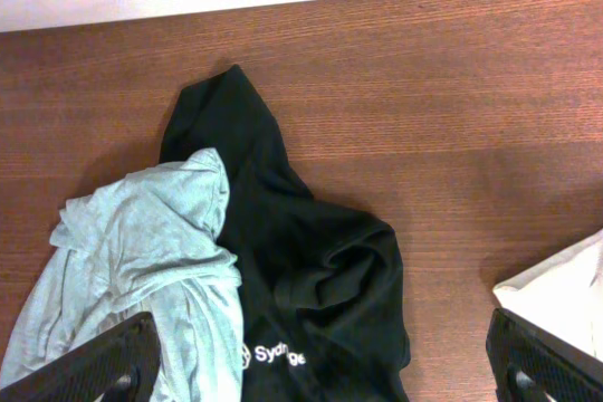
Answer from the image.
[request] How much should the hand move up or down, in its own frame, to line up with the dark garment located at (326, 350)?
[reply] down: 6.4 in
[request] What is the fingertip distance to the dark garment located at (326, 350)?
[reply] 8.4 in
